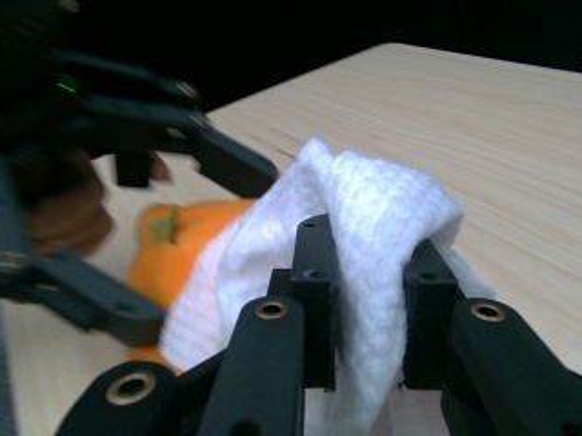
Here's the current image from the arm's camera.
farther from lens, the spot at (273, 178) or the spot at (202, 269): spot at (273, 178)
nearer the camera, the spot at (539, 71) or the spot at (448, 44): spot at (539, 71)
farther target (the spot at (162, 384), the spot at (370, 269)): spot at (370, 269)
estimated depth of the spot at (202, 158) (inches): 7.2
